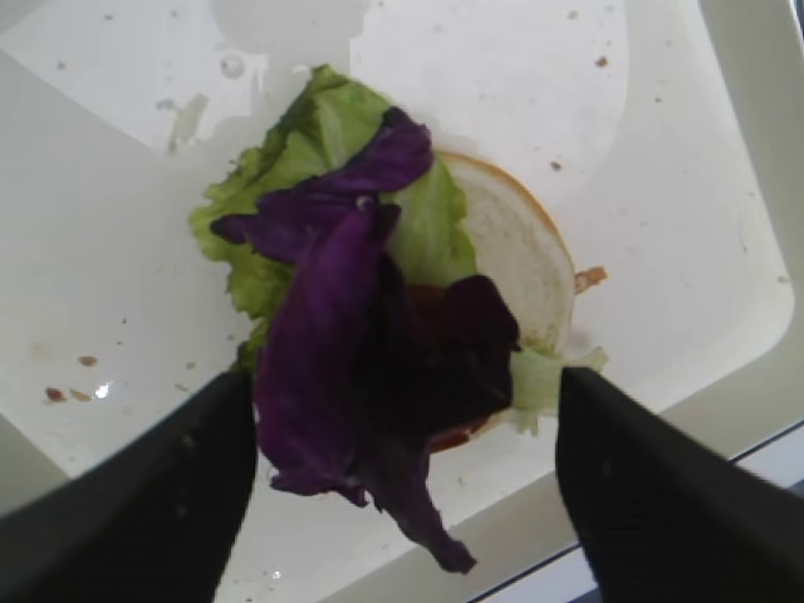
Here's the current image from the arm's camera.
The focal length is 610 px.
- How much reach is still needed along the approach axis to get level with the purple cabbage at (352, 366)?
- About 12 mm, forward only.
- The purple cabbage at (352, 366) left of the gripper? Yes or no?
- Yes
